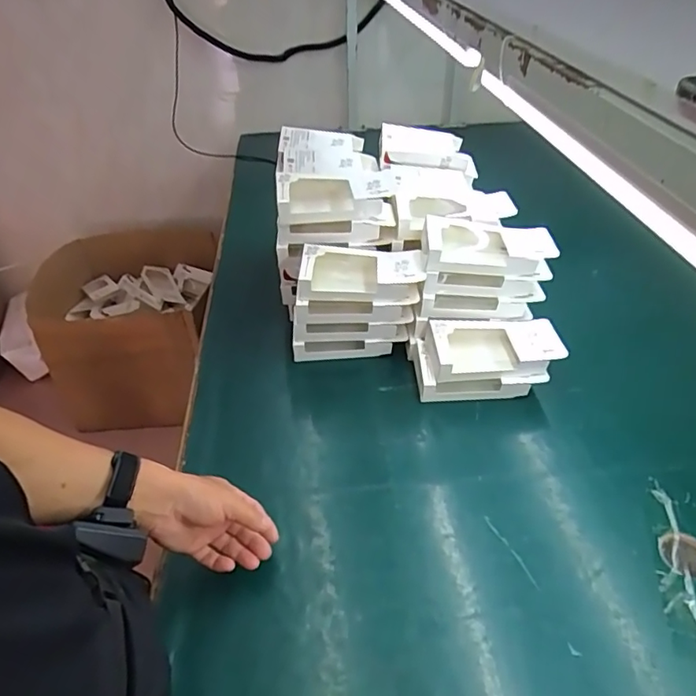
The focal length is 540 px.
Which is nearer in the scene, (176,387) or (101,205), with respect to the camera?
(176,387)

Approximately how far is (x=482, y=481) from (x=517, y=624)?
0.601 feet

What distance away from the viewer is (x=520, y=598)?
23.31 inches

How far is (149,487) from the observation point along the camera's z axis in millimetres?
532

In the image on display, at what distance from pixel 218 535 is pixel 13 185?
1.754m

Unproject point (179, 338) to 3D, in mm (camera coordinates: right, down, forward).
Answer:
(-504, -30, 1614)

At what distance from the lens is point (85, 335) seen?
5.611ft

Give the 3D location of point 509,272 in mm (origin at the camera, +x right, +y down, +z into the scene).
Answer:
(242, -114, 803)

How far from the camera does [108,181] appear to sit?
186.8cm

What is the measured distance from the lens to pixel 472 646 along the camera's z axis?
557 mm

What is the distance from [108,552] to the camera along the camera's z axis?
47.8cm

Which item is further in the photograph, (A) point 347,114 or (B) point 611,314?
(A) point 347,114

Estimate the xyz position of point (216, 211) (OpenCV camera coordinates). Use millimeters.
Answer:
(-442, -459, 1806)

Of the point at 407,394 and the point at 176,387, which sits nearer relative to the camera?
the point at 407,394

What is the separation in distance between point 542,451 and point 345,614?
352 mm

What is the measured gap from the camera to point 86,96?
1.737m

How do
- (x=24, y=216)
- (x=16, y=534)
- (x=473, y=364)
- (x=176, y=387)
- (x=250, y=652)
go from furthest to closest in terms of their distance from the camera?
1. (x=24, y=216)
2. (x=176, y=387)
3. (x=473, y=364)
4. (x=250, y=652)
5. (x=16, y=534)

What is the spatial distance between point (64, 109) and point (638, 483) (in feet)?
6.362

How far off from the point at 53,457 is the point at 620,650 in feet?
1.922

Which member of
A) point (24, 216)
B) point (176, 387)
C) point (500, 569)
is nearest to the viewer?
point (500, 569)

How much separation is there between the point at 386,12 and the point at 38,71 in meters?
1.109

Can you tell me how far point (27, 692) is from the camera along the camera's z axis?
29.9 cm

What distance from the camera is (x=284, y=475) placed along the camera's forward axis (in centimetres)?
72.4
